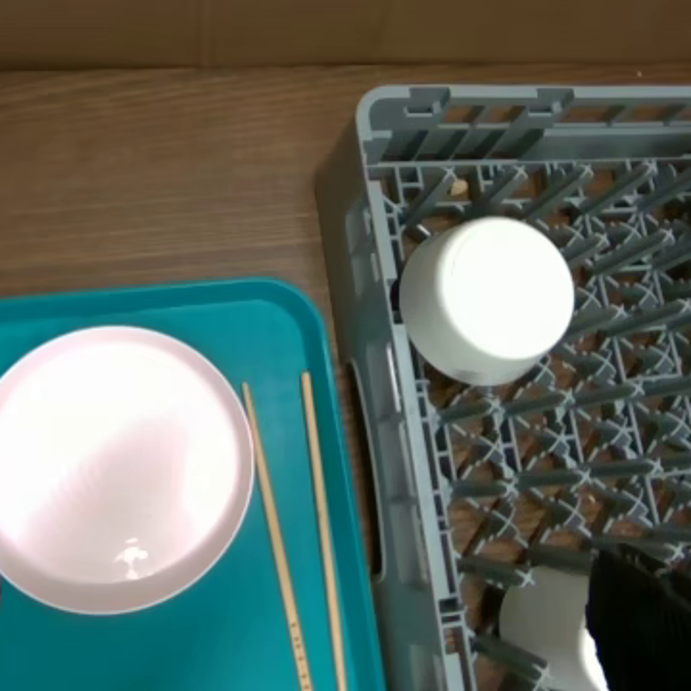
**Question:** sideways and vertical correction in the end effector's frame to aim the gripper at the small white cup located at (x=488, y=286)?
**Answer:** 12.3 cm to the right, 6.9 cm down

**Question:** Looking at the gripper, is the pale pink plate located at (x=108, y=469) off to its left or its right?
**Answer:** left

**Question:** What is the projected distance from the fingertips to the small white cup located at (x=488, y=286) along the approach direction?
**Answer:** 30.5 cm

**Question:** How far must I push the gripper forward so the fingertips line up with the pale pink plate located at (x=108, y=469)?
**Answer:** 27.5 cm

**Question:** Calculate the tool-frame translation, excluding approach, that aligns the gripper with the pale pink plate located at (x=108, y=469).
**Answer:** 12.8 cm to the left, 19.0 cm down

